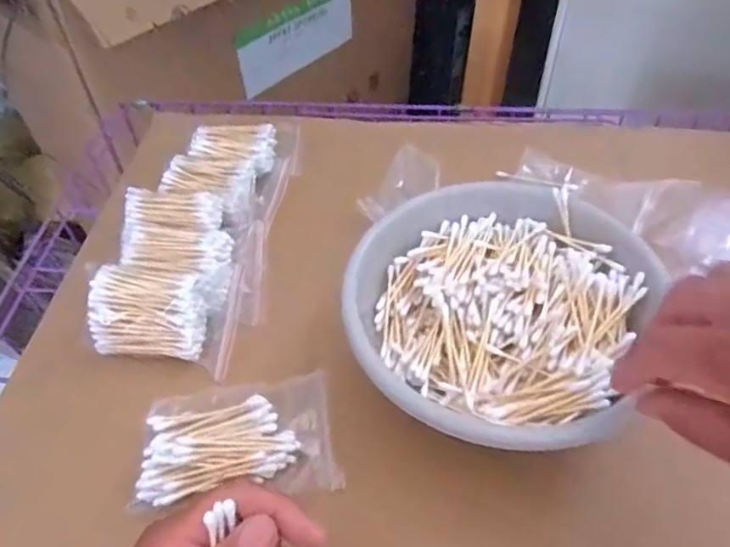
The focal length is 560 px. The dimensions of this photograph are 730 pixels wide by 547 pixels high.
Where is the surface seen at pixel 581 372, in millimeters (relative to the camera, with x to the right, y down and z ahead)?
(122, 56, 318)

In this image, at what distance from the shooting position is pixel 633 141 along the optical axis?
1.764 feet

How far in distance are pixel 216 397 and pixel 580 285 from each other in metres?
0.243

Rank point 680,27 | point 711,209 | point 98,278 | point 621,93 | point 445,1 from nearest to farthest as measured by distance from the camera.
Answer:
point 98,278, point 711,209, point 680,27, point 621,93, point 445,1

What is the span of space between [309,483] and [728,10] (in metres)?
0.965

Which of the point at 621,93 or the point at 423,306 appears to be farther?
the point at 621,93

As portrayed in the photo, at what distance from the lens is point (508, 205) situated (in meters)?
0.404

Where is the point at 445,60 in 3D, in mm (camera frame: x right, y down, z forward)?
(182, -483, 1281)

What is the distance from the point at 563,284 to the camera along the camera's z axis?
13.98 inches

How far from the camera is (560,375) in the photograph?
327 mm

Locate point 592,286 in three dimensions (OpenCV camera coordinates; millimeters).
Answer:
(142, 8, 353)

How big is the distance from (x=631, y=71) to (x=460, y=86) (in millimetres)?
411

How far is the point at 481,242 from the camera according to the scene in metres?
0.395

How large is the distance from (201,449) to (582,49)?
0.962 meters

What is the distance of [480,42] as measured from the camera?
1223 millimetres

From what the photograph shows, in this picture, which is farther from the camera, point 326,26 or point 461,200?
point 326,26

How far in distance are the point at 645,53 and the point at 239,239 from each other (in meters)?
0.861

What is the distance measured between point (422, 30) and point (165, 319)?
3.529 feet

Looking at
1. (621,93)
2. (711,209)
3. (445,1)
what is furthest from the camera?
(445,1)

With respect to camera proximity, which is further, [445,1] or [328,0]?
[445,1]

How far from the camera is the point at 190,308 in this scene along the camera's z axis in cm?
37.2

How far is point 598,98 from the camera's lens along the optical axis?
1.033m

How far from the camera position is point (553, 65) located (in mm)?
1040
